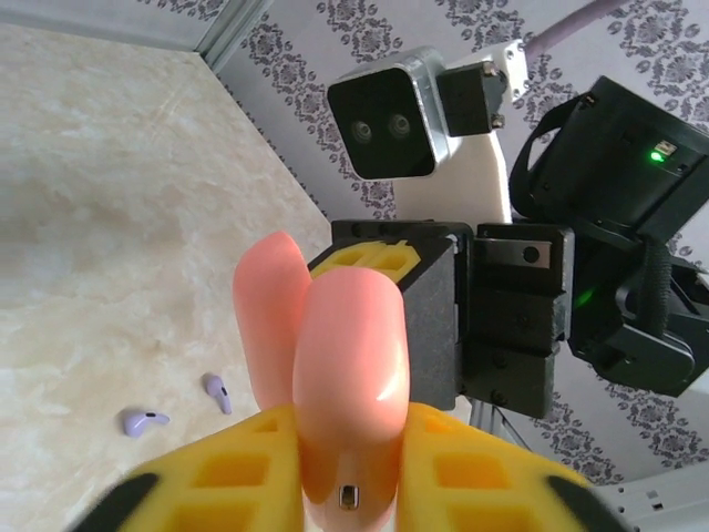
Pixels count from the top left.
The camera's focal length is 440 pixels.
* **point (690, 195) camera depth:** 0.192 m
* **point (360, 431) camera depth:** 0.070 m
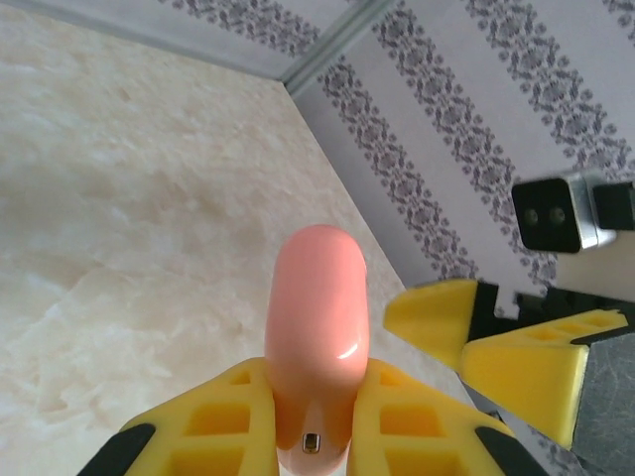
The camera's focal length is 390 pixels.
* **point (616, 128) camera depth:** 0.546 m
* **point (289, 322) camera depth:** 0.072 m
